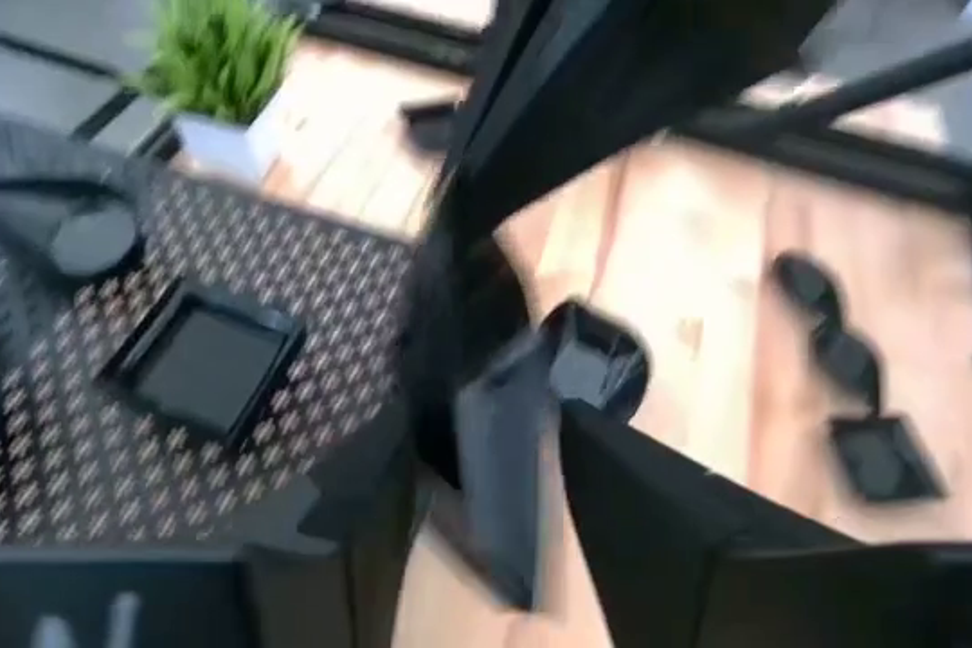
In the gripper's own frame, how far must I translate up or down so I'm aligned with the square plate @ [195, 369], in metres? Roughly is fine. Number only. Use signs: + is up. -0.04
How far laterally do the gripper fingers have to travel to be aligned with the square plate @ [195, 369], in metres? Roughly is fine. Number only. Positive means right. -0.11
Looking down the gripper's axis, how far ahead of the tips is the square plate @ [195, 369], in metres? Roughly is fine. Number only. 0.12
